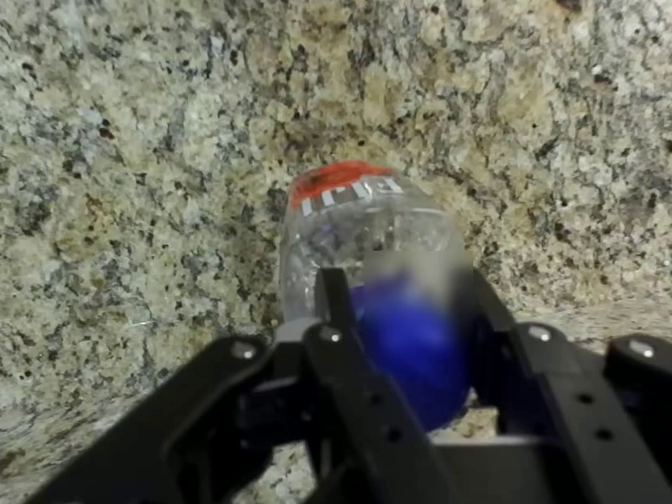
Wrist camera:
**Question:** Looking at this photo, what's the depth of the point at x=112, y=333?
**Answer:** 0.325 metres

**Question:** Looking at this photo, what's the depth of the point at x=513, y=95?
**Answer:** 0.315 metres

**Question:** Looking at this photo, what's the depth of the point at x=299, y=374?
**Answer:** 0.116 metres

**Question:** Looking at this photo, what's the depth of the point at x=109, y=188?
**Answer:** 0.308 metres

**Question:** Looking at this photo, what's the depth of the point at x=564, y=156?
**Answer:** 0.324 metres

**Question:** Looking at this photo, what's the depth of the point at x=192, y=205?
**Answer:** 0.314 metres

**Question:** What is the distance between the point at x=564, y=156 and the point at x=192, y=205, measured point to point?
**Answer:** 0.198 metres

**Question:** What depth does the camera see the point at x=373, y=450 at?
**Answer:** 0.086 metres

